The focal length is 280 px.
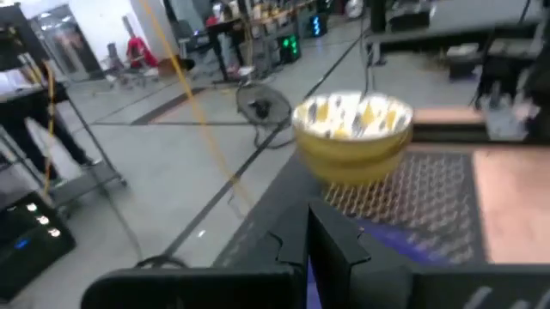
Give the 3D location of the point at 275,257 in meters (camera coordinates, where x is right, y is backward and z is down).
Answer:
(0.000, -0.061, 0.022)

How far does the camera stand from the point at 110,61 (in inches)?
197.83

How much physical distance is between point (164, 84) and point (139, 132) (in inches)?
83.06

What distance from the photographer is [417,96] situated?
8.582 ft

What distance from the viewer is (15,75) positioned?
1837 millimetres

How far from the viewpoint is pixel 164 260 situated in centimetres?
131.2

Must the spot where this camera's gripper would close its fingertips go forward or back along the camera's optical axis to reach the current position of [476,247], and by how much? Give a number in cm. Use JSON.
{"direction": "forward", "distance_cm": 10.8}

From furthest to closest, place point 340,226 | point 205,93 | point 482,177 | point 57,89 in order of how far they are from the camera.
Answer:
point 205,93, point 57,89, point 482,177, point 340,226

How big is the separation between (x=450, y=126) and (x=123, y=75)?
574.7 cm

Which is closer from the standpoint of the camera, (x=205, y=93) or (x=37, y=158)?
(x=37, y=158)

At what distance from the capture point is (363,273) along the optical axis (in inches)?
2.06

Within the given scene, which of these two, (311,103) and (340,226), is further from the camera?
(311,103)

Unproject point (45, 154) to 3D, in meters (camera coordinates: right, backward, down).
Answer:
(-1.873, -2.219, -0.025)

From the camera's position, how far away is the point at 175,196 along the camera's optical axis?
6.925ft

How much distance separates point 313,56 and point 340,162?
15.210 ft

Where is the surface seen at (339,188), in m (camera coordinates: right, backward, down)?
(0.068, -0.306, 0.034)

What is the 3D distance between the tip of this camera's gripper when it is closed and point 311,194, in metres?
0.20

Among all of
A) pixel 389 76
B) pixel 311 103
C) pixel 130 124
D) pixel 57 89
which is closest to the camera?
pixel 311 103

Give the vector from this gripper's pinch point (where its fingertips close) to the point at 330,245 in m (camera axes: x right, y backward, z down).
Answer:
(0.003, 0.039, 0.003)

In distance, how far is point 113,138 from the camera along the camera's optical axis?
3477 mm

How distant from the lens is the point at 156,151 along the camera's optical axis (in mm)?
2874

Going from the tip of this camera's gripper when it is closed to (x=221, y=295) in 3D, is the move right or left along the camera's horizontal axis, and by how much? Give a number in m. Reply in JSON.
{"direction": "left", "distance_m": 0.017}

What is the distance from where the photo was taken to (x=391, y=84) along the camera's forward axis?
2.99 meters

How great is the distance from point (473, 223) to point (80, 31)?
6114mm

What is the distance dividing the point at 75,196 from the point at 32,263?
64.7 centimetres

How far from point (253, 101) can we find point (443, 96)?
67.27 inches

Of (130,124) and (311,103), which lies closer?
(311,103)
